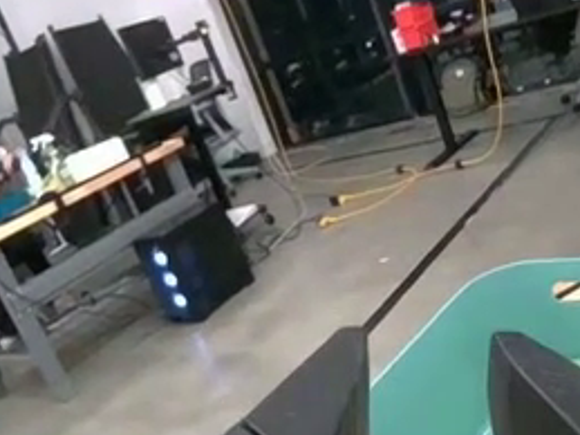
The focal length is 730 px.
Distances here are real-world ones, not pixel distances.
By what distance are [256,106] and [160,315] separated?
221.6cm

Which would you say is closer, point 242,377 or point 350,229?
point 242,377

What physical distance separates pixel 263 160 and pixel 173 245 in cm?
216.1

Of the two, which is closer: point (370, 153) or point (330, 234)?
point (330, 234)

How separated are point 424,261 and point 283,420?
11.098ft

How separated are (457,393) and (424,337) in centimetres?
6.8

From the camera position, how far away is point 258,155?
5.755 m

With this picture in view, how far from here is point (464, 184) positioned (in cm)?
418.6

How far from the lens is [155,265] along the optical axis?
375.1 centimetres

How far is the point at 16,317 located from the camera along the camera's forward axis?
3.382m

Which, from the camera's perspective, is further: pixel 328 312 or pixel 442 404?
pixel 328 312

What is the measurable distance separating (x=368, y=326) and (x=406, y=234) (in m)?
0.955

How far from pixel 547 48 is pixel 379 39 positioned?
1.246 meters

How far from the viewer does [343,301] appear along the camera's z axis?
330.5 cm

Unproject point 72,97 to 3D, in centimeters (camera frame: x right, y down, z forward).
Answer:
(-103.5, -57.6, 365.2)

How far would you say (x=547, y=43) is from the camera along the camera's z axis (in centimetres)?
466.9

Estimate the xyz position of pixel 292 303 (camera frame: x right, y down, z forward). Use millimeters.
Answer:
(20, 419, 3533)

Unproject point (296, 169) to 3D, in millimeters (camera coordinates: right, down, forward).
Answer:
(72, -389, 5977)

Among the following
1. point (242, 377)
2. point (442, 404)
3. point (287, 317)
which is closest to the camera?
point (442, 404)

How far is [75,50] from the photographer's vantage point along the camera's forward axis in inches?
145.82

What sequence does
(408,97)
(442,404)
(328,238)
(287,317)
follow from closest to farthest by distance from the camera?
(442,404), (287,317), (328,238), (408,97)

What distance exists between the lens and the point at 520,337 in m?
0.098

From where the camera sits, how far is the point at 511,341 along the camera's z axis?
97 millimetres
